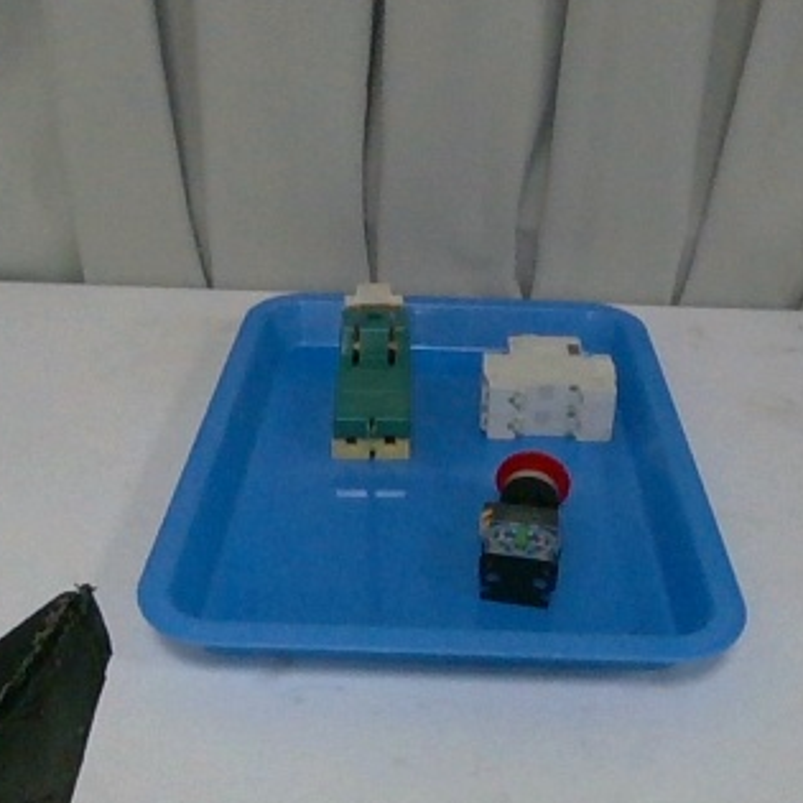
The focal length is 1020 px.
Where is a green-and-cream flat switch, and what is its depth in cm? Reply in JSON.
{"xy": [373, 381], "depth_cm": 59.0}
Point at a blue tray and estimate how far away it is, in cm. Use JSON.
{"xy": [266, 557], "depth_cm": 50.2}
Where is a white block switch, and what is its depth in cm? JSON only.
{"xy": [549, 391], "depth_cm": 57.9}
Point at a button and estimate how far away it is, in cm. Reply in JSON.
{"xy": [523, 526], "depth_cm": 47.4}
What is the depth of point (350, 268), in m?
0.740
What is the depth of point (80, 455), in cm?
57.7
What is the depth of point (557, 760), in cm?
40.2
